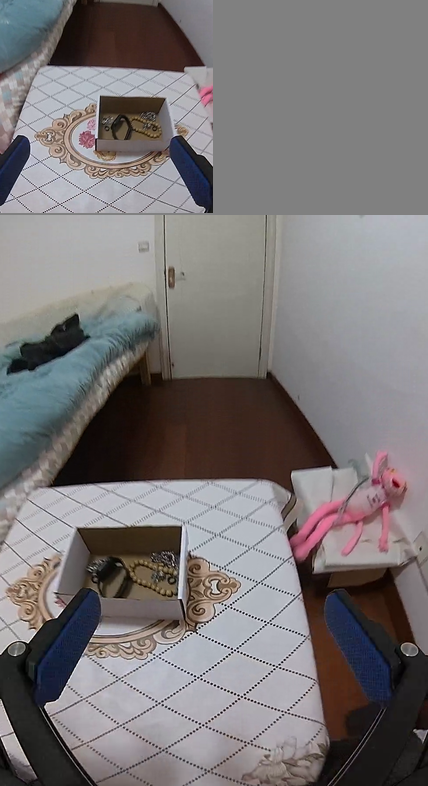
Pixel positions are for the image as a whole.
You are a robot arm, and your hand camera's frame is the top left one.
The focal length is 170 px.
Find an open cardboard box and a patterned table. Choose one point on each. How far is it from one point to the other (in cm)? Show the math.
Open cardboard box: pixel (131, 143), depth ≈ 34.5 cm
Patterned table: pixel (111, 197), depth ≈ 30.8 cm
Offset in the image plane ≈ 12.4 cm
Depth offset = 34.5 − 30.8 = 3.7 cm
Total distance = √(offset in the image plane² + depth offset²) = √(12.4² + 3.7²) = 12.9 cm
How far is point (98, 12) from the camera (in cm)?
193.5
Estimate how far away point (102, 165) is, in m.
0.361
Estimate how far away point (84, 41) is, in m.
1.494
